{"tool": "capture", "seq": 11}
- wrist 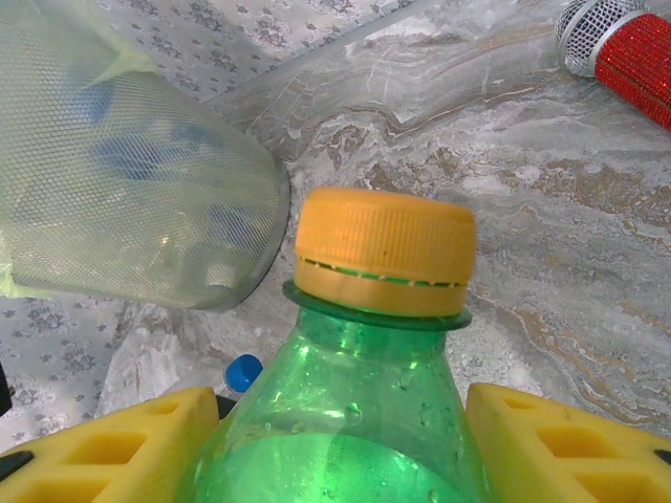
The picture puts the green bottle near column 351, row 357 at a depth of 62 mm.
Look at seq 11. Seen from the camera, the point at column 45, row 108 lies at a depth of 269 mm.
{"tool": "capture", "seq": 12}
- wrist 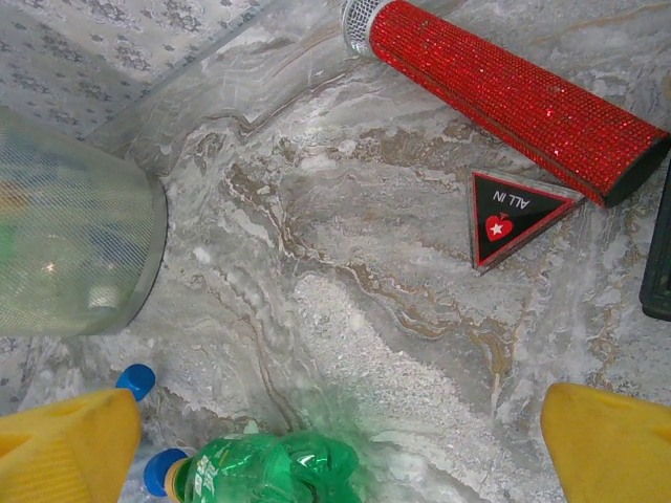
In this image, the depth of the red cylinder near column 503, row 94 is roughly 209 mm.
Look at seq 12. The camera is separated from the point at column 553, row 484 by 192 mm.
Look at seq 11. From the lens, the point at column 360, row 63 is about 444 mm away.
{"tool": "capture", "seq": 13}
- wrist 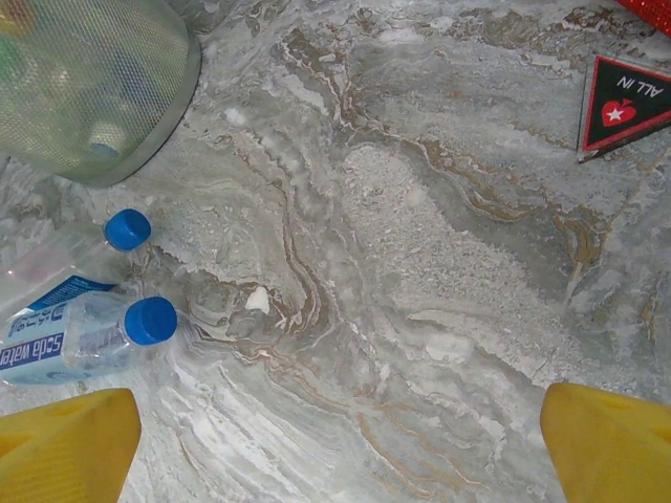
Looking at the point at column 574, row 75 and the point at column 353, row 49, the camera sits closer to the point at column 574, row 75.
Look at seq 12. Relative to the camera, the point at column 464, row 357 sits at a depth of 230 mm.
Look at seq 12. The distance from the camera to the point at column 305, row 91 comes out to 365 mm.
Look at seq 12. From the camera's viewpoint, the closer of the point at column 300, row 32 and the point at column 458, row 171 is the point at column 458, row 171.
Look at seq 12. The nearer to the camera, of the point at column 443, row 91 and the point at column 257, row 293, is the point at column 443, row 91.
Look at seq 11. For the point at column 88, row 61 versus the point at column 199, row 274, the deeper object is the point at column 199, row 274.
